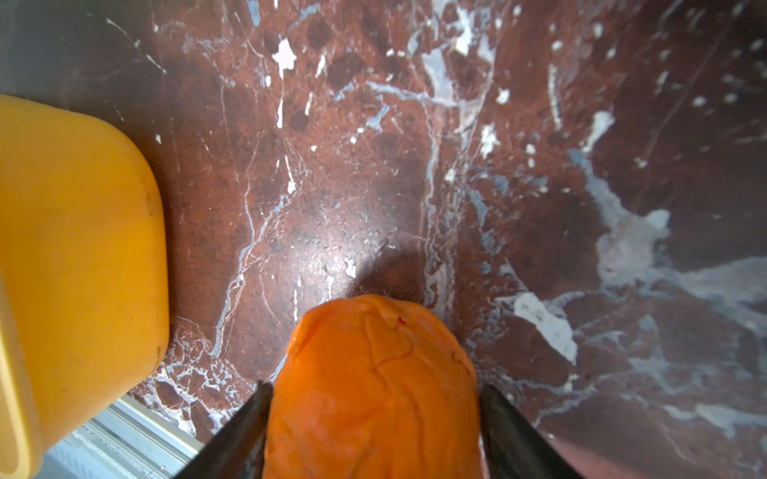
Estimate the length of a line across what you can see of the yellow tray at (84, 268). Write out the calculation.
Real size ≈ 13.0 cm
Opposite edges: (84, 115), (84, 422)
Size in the image = 422 − 115 = 307 px
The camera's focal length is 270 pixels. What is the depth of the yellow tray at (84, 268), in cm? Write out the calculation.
Depth = focal length × real size / size in the image = 270 × 13.0 / 307 = 11.4 cm
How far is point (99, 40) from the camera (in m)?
0.135
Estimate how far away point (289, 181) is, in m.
0.115
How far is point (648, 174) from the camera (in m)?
0.075
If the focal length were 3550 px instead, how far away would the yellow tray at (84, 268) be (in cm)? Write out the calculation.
Depth = focal length × real size / size in the image = 3550 × 13.0 / 307 = 150.3 cm
